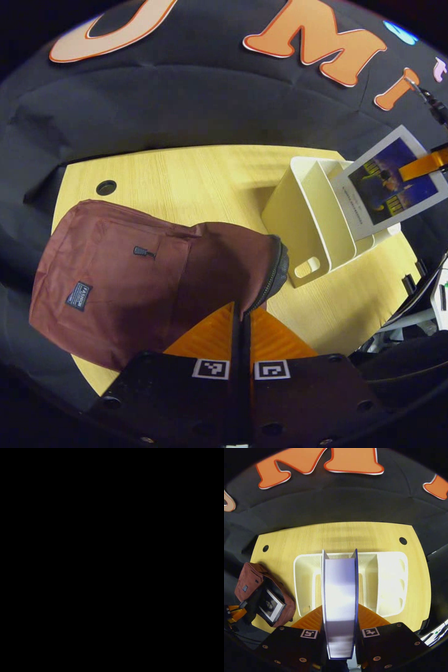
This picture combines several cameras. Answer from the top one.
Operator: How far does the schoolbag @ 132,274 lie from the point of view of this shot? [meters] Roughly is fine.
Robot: It's roughly 0.30 m from the lens.
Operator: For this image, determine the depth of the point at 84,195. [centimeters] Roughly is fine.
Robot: The point at 84,195 sits about 43 cm away.
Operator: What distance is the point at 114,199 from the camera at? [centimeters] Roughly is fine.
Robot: Looks like 45 cm.
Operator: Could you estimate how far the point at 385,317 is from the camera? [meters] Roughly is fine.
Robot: Depth: 0.40 m.
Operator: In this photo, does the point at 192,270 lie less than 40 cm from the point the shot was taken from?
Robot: Yes
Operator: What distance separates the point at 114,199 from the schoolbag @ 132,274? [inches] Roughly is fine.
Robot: It comes to 10 in.
